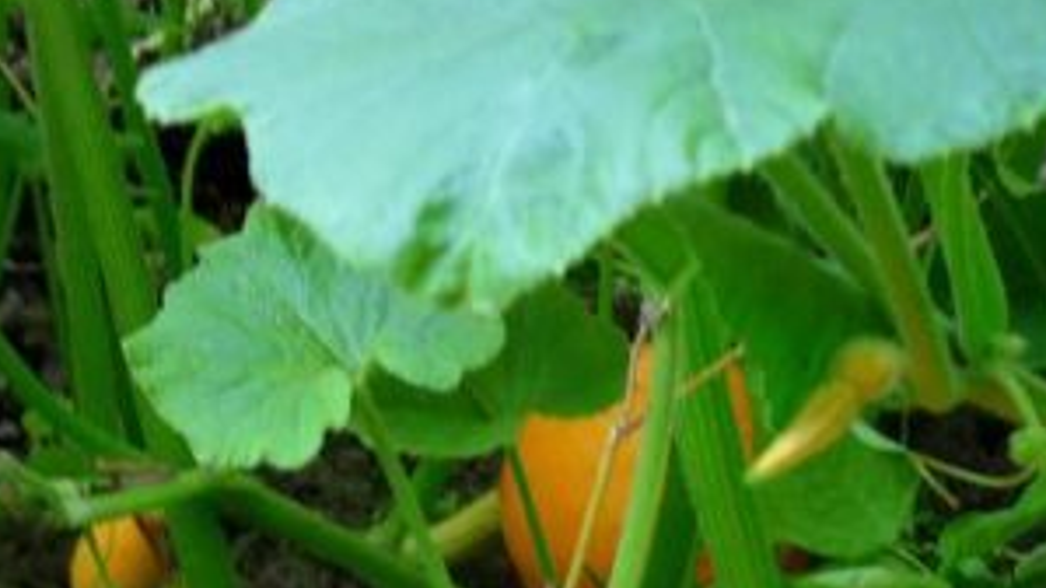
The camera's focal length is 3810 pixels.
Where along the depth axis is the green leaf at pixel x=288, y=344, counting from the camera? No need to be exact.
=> 47 in or so.
